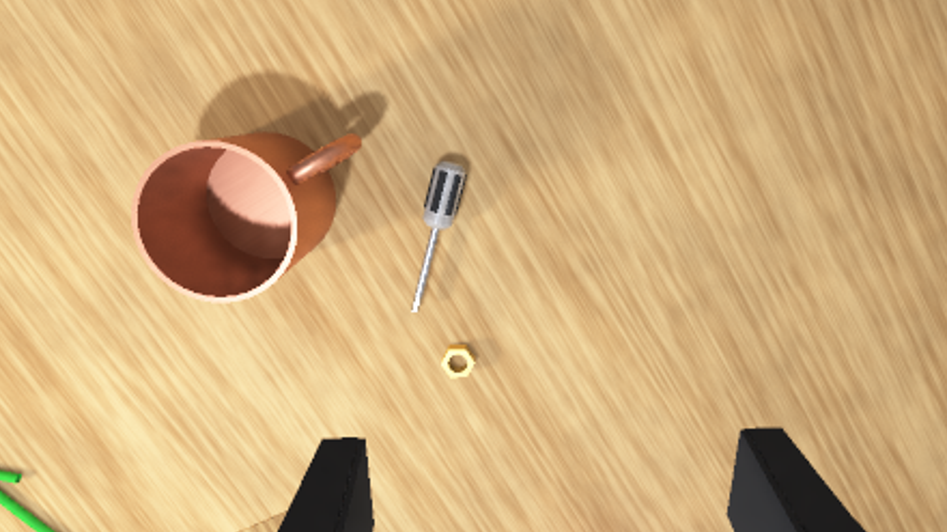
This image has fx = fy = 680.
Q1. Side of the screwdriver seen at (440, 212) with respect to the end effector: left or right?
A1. With the gripper as reference, the screwdriver seen at (440, 212) sits to the left.

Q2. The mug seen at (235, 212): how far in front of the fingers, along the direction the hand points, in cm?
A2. To be level with the mug seen at (235, 212), the gripper must still advance 31.6 cm.

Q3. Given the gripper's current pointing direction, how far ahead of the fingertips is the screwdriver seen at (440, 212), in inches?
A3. The approach-axis offset between the TCP and the screwdriver seen at (440, 212) is 11.8 in.

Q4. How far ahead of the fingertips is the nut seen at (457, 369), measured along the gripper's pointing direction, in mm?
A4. The gripper's remaining advance to be level with the nut seen at (457, 369) is 294 mm.

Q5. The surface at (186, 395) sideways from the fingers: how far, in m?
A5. The left/right gap between the gripper fingers and the surface at (186, 395) measures 0.214 m to the left.

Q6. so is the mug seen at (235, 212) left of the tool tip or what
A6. Yes

